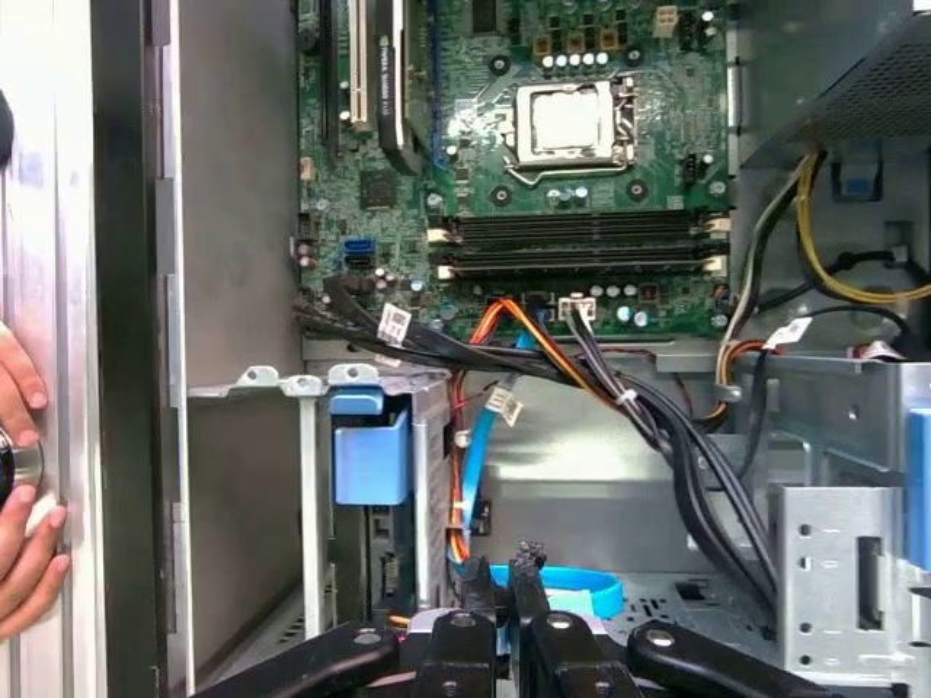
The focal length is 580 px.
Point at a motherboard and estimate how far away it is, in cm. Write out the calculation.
Location: (525, 151)
Edge pixels: (300, 170), (728, 170)
Size in pixels = 728 - 300 = 428 px
Real size ≈ 24.2 cm
Depth = focal length · real size / size in pixels = 580 · 24.2 / 428 = 32.8 cm
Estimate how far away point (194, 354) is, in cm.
23.6
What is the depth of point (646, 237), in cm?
31.5
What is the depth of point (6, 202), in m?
0.383
